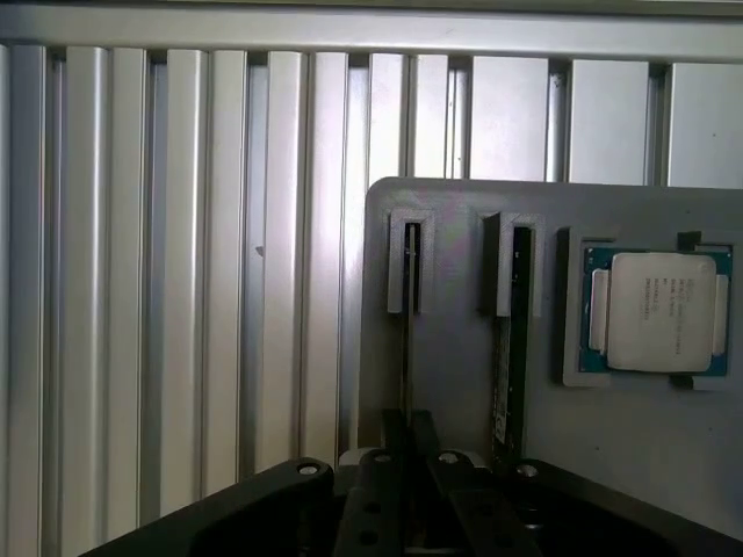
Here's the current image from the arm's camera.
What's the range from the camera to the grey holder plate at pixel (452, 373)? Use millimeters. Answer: 172
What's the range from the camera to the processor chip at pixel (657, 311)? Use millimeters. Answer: 158
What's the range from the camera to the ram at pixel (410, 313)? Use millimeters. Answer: 155
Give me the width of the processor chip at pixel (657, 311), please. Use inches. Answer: 1.5
